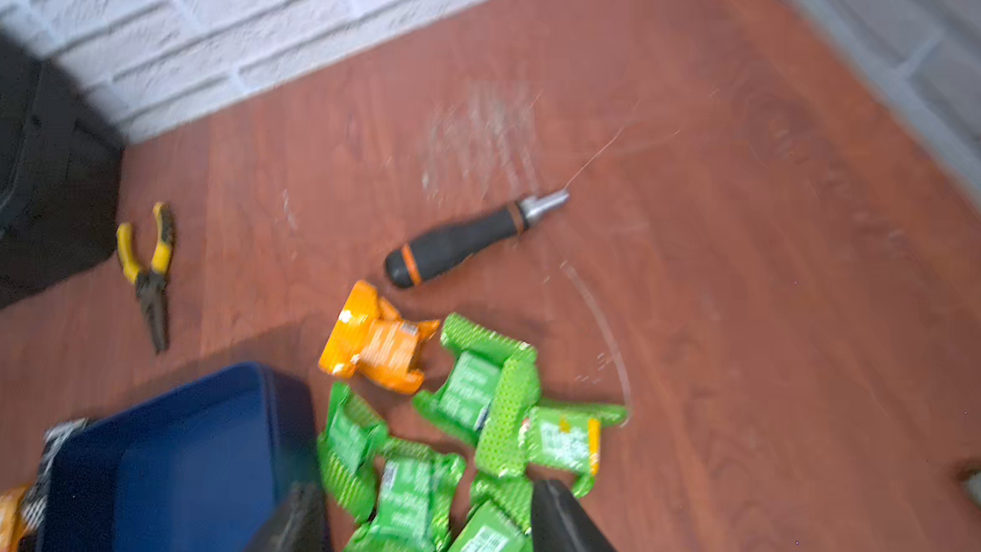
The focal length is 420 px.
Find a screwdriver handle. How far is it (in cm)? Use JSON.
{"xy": [438, 250], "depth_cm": 32.8}
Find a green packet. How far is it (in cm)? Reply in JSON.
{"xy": [351, 440], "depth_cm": 28.9}
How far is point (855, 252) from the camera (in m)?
0.287
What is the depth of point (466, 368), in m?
0.295
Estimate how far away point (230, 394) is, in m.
0.352
